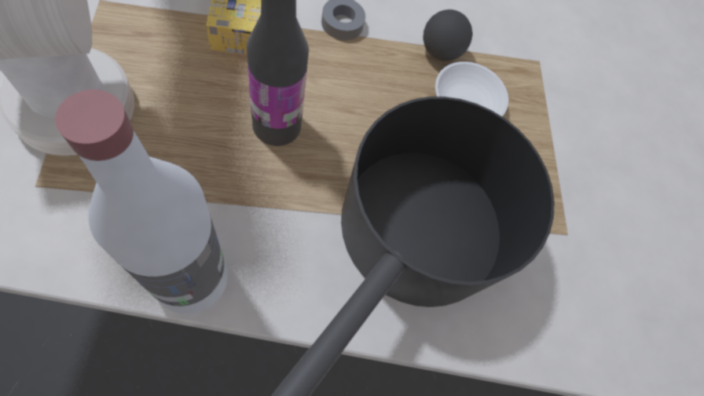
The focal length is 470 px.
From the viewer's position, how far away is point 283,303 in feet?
1.63

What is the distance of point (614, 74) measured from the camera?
70.9 cm

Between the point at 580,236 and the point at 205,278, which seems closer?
the point at 205,278

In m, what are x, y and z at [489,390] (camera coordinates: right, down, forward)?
(0.337, 0.471, 1.155)

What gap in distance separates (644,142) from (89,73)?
70.7cm

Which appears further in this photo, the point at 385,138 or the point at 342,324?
the point at 385,138

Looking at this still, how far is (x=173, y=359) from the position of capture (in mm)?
1076

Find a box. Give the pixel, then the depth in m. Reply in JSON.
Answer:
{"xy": [232, 23], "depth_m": 0.581}

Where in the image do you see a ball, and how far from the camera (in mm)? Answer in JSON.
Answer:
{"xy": [447, 34], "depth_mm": 610}

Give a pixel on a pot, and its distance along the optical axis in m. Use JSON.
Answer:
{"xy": [434, 214], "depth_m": 0.561}

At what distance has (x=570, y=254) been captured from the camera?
0.57 m

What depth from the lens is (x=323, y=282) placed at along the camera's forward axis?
51.3cm

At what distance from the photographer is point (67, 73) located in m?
0.46

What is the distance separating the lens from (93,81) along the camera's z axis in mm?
505

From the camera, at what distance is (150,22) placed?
0.62 metres

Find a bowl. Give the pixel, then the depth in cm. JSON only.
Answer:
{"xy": [473, 86], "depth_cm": 64.9}

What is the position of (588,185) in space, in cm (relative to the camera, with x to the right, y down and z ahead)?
(30.9, -1.6, 61.9)

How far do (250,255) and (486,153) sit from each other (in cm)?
29.1

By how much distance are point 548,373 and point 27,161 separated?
2.009 ft

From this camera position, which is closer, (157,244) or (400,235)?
(157,244)

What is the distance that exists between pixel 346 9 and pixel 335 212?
11.94 inches
